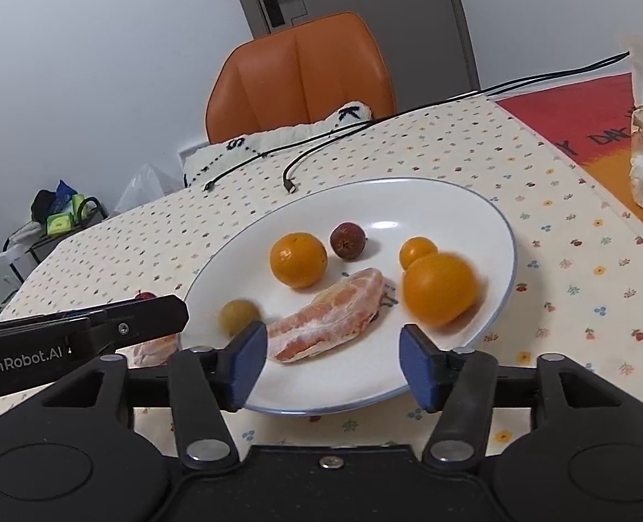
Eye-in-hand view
- is there a plate here
- yes
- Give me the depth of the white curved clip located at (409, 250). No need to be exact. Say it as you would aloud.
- not in frame
- Tell me if the surface at (132, 122) is beyond 97 centimetres from the camera.
- yes
- Identify the one closer to the camera: the surface at (248, 107) or the surface at (55, 103).
- the surface at (248, 107)
